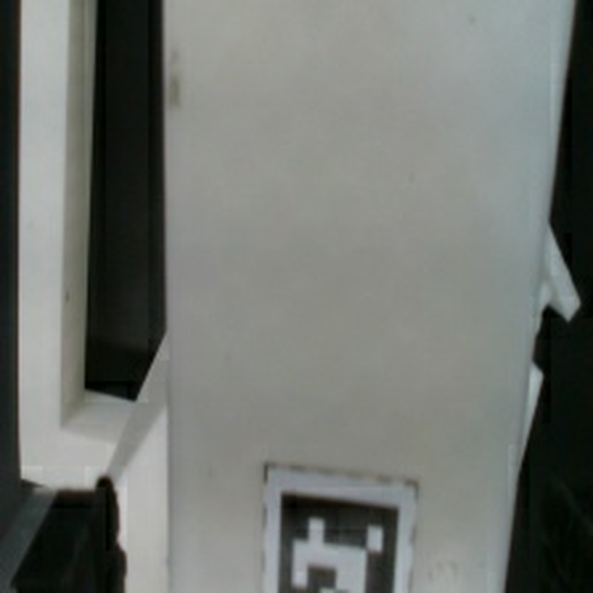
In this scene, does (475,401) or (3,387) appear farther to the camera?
(3,387)

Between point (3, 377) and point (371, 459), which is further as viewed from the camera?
point (3, 377)

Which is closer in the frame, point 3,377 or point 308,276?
point 308,276

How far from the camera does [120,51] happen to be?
216mm

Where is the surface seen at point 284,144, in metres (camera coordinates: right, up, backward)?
(-0.002, 0.013, -0.064)

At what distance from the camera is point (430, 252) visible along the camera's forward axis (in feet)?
0.22

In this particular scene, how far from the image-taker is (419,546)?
2.92 inches

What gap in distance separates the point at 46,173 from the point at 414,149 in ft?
0.63

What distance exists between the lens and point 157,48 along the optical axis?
0.22 meters

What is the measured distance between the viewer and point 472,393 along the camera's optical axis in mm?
70

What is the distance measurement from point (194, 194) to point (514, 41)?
0.05 m

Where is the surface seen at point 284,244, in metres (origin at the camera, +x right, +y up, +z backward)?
(-0.003, 0.004, -0.066)

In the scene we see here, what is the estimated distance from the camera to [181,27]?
0.06m

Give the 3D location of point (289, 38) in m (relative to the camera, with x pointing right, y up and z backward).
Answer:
(-0.002, 0.021, -0.062)

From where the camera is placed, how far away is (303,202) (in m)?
0.07

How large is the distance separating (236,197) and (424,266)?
3.0 cm

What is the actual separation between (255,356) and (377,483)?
0.080 feet

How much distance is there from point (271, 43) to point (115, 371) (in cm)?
21.2

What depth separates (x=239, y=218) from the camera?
0.07 metres

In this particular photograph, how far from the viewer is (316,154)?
0.06 metres
